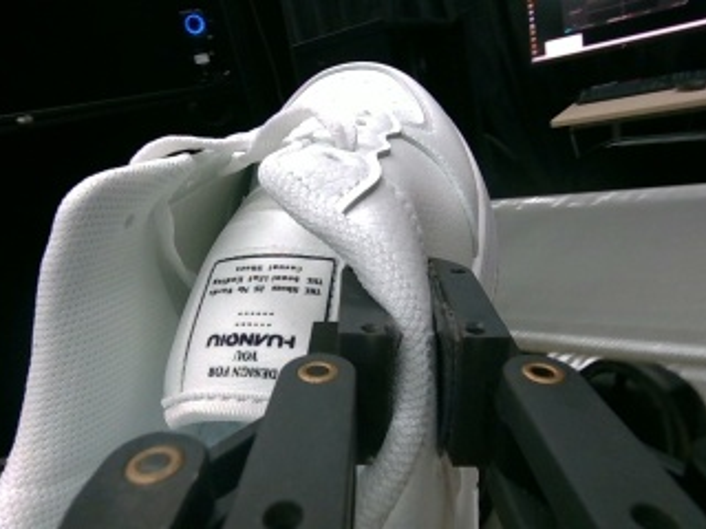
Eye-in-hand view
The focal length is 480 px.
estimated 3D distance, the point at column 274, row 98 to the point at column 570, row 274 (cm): 150
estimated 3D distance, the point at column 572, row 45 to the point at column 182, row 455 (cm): 208
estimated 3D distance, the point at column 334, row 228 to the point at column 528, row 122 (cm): 214
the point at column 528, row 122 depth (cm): 201
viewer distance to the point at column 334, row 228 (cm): 9
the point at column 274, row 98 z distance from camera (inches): 65
